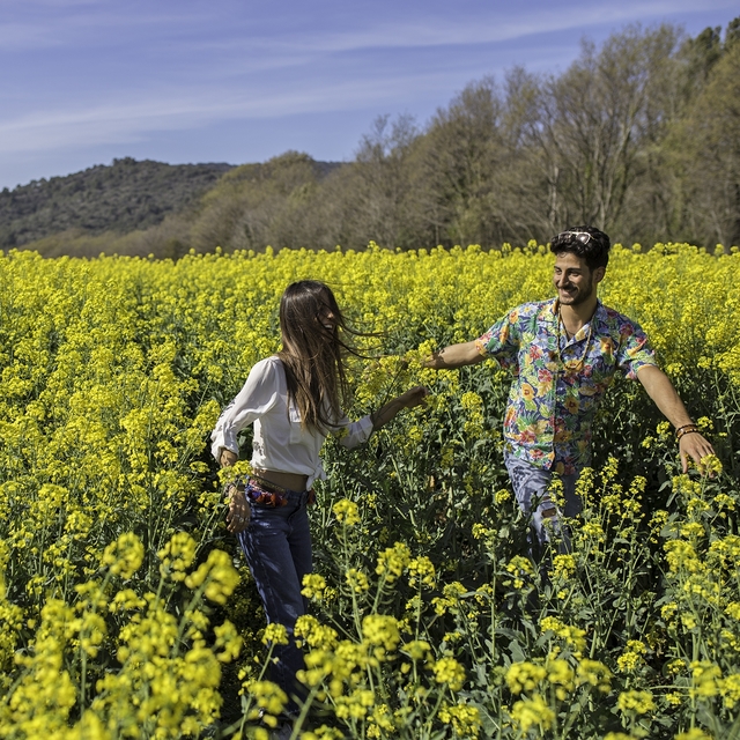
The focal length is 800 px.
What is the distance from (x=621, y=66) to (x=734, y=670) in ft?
89.3

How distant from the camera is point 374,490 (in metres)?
3.88

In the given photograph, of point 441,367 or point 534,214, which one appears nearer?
point 441,367

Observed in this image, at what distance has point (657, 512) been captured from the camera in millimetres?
3600

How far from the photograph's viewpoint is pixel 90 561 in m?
3.37

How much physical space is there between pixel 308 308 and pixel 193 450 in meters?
1.11

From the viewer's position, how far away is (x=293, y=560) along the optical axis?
3.32 meters

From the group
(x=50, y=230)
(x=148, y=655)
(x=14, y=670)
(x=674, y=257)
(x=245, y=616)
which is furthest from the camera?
(x=50, y=230)

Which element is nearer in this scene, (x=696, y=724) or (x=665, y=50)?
(x=696, y=724)

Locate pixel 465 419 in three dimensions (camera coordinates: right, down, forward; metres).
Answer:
(0.59, 0.30, 4.89)

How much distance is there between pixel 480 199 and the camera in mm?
30844

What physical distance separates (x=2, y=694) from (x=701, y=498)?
2.79m

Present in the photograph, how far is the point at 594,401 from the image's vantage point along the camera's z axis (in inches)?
150

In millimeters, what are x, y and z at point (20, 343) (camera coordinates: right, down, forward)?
(-2727, -203, 6203)

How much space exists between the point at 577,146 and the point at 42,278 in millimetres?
22196

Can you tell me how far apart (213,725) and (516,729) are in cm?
101

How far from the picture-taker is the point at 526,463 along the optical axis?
3783 millimetres

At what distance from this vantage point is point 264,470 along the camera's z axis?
10.6 feet

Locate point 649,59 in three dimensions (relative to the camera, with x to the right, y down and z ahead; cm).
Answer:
(920, -1023, 2622)

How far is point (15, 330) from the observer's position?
7.10 m

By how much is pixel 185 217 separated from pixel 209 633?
5666 cm

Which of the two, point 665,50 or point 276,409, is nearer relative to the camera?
point 276,409

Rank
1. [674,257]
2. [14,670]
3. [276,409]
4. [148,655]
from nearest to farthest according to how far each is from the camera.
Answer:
1. [148,655]
2. [14,670]
3. [276,409]
4. [674,257]
